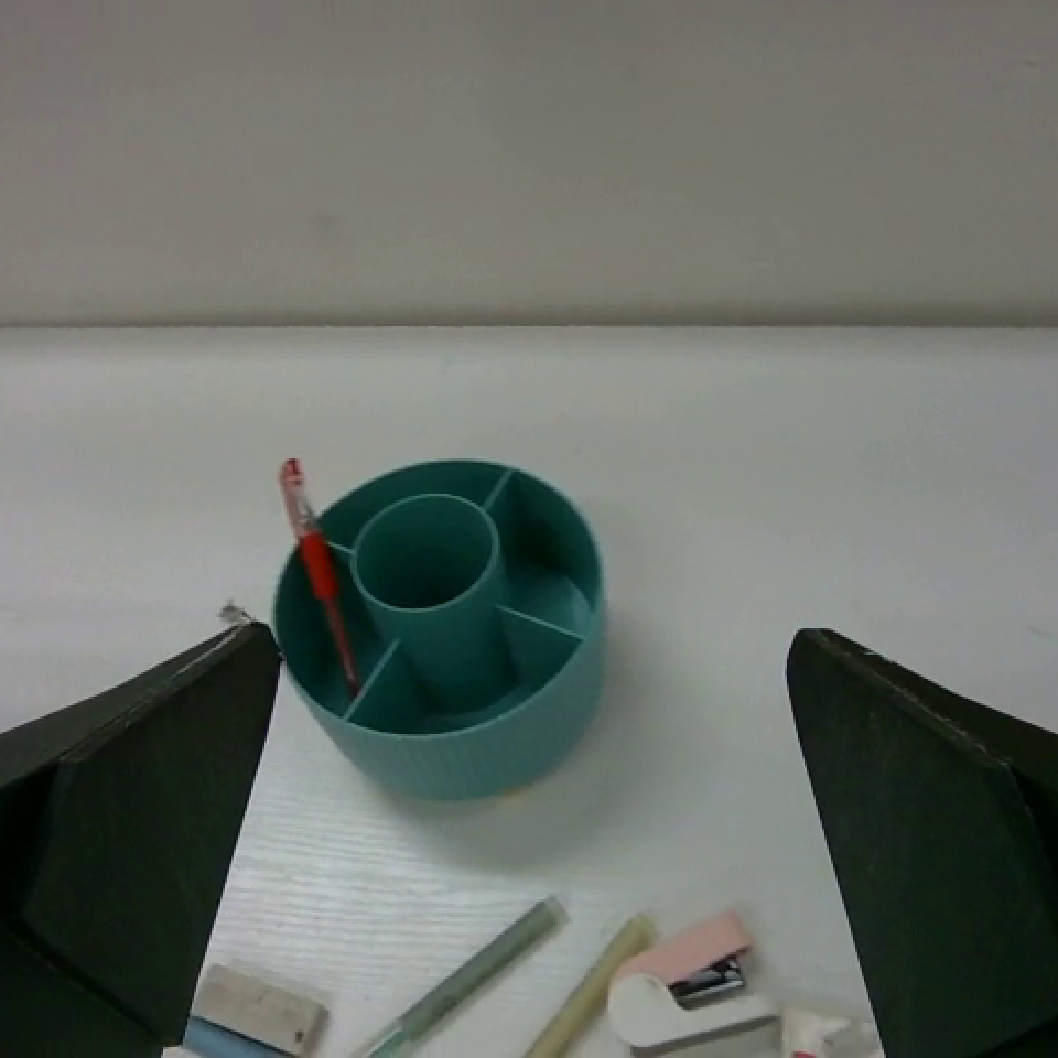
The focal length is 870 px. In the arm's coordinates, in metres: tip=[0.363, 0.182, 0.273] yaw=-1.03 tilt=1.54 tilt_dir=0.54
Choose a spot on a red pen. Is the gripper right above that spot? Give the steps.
Red pen: pixel (316, 552)
Where the gripper would land: (601, 984)
Gap right in the image ~ -0.118 m
Gap up in the image ~ 0.163 m
Image right, in the arm's axes = (cos(yaw), sin(yaw)) = (cos(-1.03), sin(-1.03)) = (0.515, -0.857)
Image up, in the arm's axes = (-sin(yaw), cos(yaw)) = (0.857, 0.515)
Move = gap right * image right + gap up * image up = -0.118 * (0.515, -0.857) + 0.163 * (0.857, 0.515) = (0.079, 0.185) m
Goal = tip + move = (0.363, 0.182) + (0.079, 0.185) = (0.442, 0.367) m
Length of the move = sqrt(0.079**2 + 0.185**2) = 0.201 m
Lined up (within 0.02 m)? 0.201 >= 0.02, so no
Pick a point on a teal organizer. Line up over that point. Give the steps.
Teal organizer: pixel (512, 618)
Where the gripper would land: (601, 984)
Gap right in the image ~ -0.027 m
Gap up in the image ~ 0.126 m
Image right, in the arm's axes = (cos(yaw), sin(yaw)) = (cos(-1.03), sin(-1.03)) = (0.515, -0.857)
Image up, in the arm's axes = (-sin(yaw), cos(yaw)) = (0.857, 0.515)
Move = gap right * image right + gap up * image up = -0.027 * (0.515, -0.857) + 0.126 * (0.857, 0.515) = (0.094, 0.088) m
Goal = tip + move = (0.363, 0.182) + (0.094, 0.088) = (0.457, 0.270) m
Length of the move = sqrt(0.094**2 + 0.088**2) = 0.129 m
Already lined up (within 0.02 m)? 0.129 >= 0.02, so no
